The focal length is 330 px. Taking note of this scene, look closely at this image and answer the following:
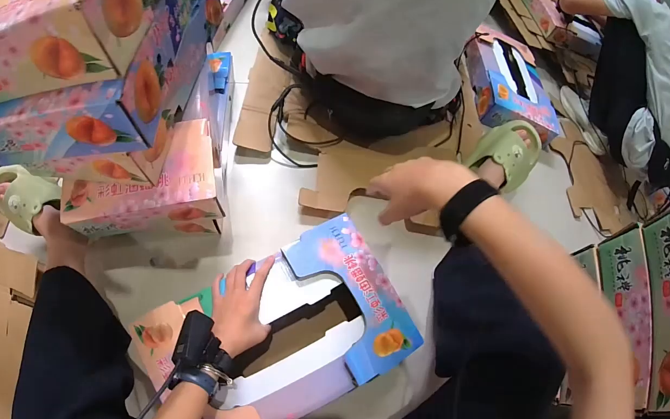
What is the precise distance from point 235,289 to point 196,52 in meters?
0.386

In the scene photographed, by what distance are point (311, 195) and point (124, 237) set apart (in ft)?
1.245

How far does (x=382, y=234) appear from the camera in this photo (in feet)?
2.134

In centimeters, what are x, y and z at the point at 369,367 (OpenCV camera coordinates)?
(5.7, 22.5, 44.6)

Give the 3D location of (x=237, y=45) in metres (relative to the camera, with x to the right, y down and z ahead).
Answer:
(-0.246, -0.456, 0.808)

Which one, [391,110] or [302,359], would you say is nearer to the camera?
[302,359]

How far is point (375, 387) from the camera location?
534mm

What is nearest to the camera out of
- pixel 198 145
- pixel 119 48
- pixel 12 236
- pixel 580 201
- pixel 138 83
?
pixel 119 48

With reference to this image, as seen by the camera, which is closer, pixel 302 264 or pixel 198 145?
pixel 198 145

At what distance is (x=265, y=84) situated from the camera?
28.55 inches

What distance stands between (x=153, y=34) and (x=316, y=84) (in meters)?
0.415

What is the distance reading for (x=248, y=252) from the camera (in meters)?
0.583

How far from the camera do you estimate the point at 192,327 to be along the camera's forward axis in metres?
0.341

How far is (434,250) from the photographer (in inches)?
25.46

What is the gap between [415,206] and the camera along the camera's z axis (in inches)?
12.58

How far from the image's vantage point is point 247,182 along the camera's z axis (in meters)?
0.639

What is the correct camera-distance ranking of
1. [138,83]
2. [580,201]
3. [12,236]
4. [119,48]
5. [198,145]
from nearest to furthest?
[119,48] → [138,83] → [198,145] → [12,236] → [580,201]

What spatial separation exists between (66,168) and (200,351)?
31.2 cm

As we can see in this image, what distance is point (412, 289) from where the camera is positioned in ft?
2.019

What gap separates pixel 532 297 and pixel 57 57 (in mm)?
429

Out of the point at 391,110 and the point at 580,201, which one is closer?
the point at 391,110

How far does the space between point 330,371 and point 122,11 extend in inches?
19.72

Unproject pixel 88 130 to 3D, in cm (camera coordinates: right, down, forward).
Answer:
(-23.9, -8.5, 25.8)
